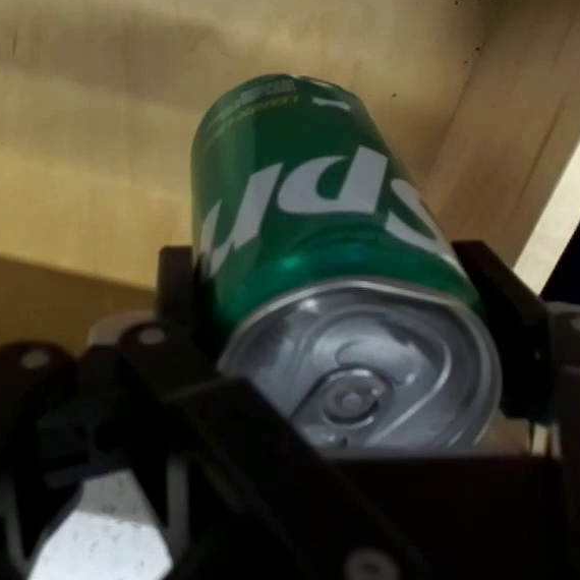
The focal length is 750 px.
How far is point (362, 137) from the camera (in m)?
0.167
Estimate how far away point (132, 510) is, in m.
0.205
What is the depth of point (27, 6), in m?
0.290
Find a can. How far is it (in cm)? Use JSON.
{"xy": [340, 298], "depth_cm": 12.4}
